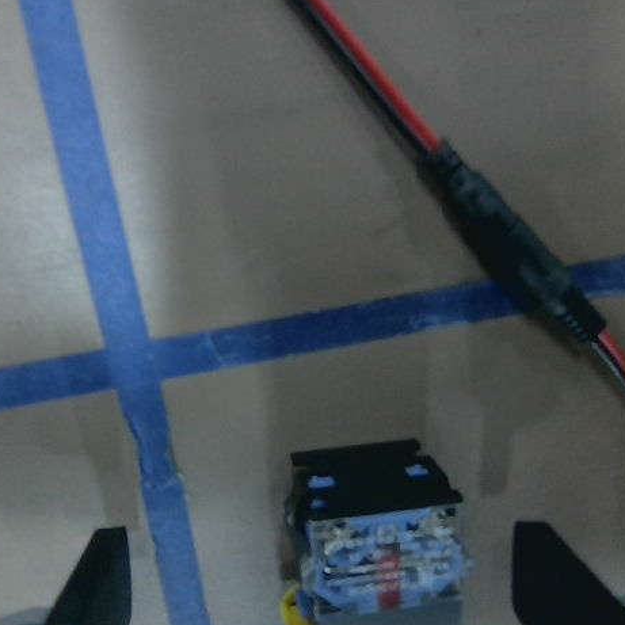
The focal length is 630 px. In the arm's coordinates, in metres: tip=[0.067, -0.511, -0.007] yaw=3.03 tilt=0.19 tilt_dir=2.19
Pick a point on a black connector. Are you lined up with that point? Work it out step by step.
Black connector: pixel (526, 270)
Going straight down, the gripper lands at: (315, 539)
Gap right in the picture ≈ 0.047 m
Gap up in the picture ≈ 0.070 m
Picture right, in the arm's axes = (cos(yaw), sin(yaw)) = (cos(3.03), sin(3.03)) = (-0.994, 0.111)
Picture up, in the arm's axes = (-sin(yaw), cos(yaw)) = (-0.111, -0.994)
Move = gap right · picture right + gap up · picture up = 0.047 · (-0.994, 0.111) + 0.070 · (-0.111, -0.994) = (-0.054, -0.064) m
New position = tip + move = (0.067, -0.511) + (-0.054, -0.064) = (0.013, -0.575) m
Distance to move = √((-0.054)² + (-0.064)²) = 0.084 m
Lined up (within 0.02 m)? 0.084 ≥ 0.02, so no
